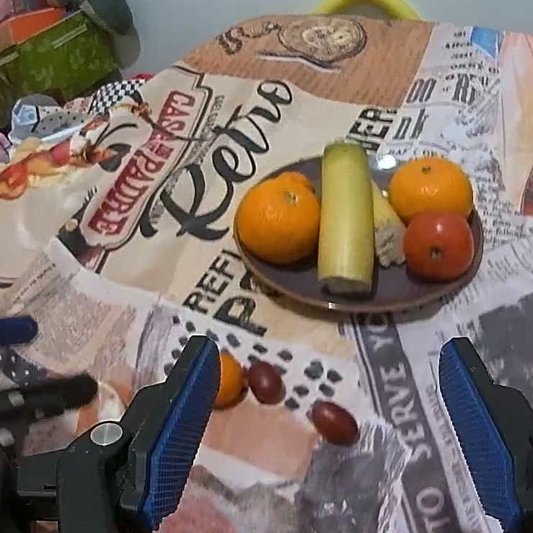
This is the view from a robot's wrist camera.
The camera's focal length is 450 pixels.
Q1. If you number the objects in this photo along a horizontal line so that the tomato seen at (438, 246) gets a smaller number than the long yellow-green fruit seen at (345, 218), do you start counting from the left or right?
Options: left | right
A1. right

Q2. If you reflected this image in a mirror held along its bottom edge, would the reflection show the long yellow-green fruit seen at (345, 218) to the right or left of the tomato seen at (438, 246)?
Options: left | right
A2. left

